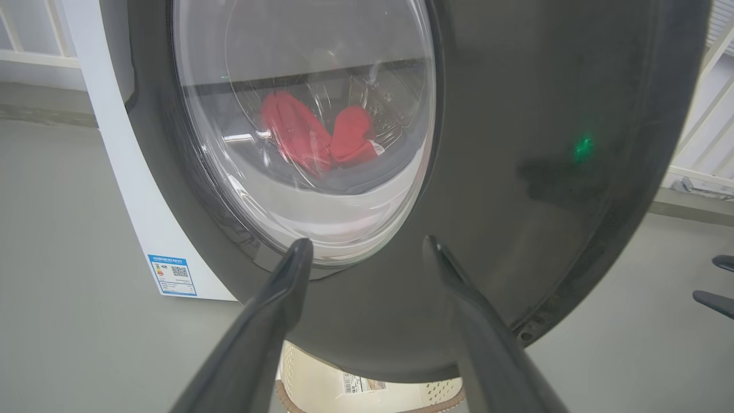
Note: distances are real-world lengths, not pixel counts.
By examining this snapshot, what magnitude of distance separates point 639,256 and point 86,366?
176.4cm

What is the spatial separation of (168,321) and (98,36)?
0.509 meters

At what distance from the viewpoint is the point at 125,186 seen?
0.424m

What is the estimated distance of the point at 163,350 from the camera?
52.4 cm

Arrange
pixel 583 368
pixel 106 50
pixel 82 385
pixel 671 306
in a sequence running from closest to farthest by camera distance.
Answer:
pixel 106 50 → pixel 82 385 → pixel 583 368 → pixel 671 306

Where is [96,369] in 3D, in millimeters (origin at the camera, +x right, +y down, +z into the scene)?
(-482, 256, 474)

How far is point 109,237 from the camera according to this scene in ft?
2.357

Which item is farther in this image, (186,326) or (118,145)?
(186,326)

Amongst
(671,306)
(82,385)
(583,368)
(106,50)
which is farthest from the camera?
(671,306)

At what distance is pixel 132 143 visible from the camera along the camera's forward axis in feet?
1.261

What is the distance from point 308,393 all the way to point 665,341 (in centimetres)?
100.2

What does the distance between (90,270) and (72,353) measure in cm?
22.2

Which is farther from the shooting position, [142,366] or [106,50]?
[142,366]

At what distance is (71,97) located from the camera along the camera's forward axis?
1.137 meters

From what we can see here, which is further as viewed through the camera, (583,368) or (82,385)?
(583,368)

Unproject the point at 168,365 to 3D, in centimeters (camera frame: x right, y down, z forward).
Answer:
(-36.7, 25.9, 50.3)

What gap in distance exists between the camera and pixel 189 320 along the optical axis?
581 mm

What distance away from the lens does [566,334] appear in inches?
28.76

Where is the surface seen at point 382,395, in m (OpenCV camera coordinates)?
(0.028, 0.324, 0.527)

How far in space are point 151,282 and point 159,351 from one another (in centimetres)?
18.5

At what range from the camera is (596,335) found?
0.742 meters

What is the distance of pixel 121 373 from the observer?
0.477 metres

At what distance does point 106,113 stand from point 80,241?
21.54 inches
